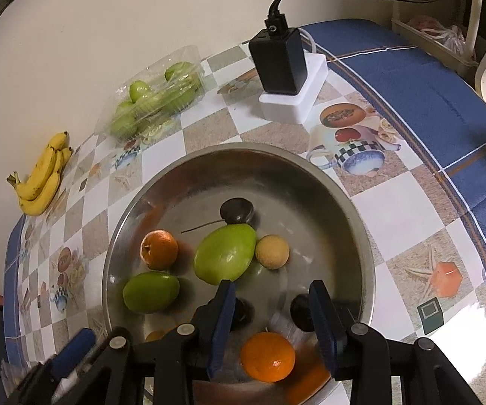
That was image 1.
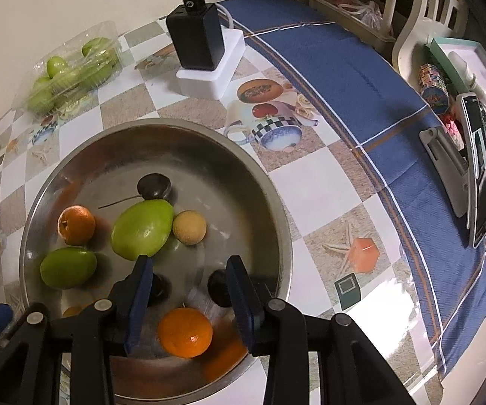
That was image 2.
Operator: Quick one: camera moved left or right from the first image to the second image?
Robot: right
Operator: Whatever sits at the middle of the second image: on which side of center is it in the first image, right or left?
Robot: right
